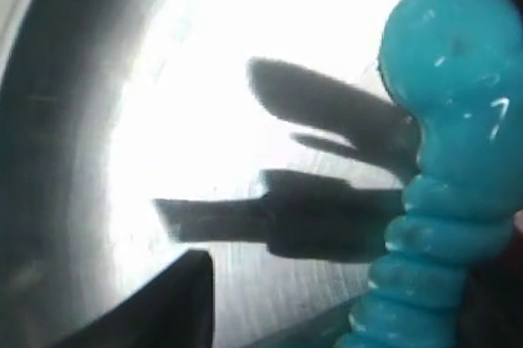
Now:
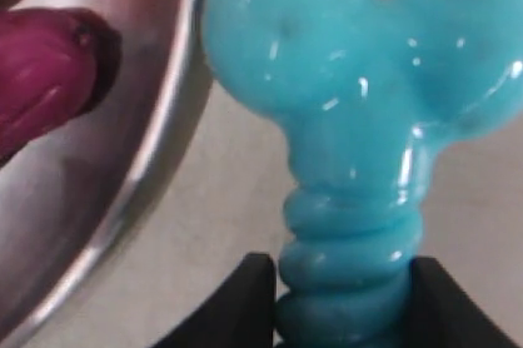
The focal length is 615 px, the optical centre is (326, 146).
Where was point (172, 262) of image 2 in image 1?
out of view
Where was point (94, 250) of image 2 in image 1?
out of view
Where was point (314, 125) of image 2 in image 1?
moved
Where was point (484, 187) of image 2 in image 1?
out of view
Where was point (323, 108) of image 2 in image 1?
moved
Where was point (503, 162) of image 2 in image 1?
out of view
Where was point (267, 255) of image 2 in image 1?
on the gripper
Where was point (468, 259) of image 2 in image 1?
out of view
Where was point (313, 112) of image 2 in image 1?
moved
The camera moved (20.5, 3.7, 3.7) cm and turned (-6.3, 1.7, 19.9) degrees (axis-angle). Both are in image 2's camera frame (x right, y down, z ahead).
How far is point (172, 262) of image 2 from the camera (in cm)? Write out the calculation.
In image 1: out of view, so can't triangulate
Depth by eye ≈ 14.0 cm
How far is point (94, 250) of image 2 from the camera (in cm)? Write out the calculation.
In image 1: out of view, so can't triangulate
Depth by eye ≈ 12.4 cm
